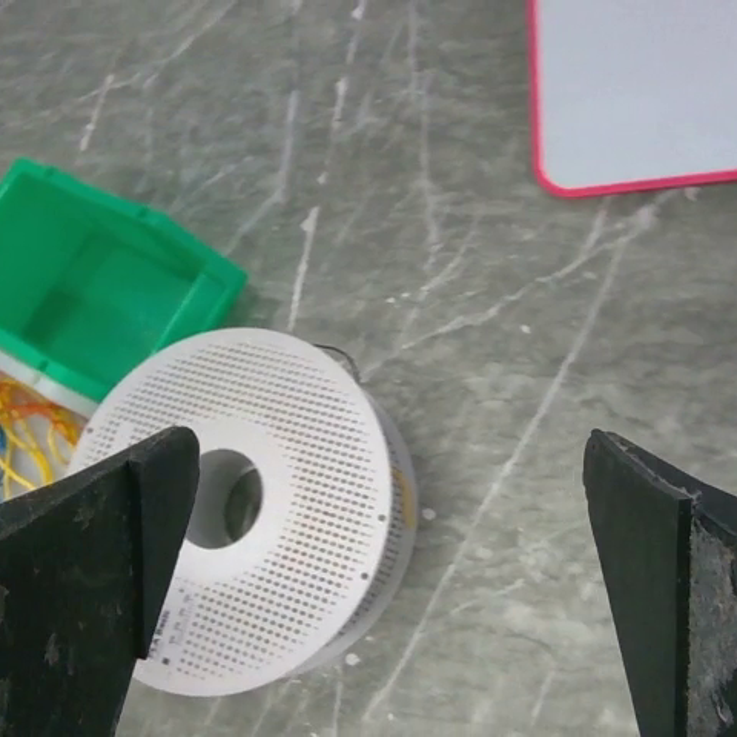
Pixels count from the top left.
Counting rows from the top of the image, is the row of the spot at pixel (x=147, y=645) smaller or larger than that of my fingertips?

Larger.

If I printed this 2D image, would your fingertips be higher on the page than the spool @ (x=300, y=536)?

Yes.

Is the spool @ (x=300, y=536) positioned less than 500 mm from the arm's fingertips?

Yes.

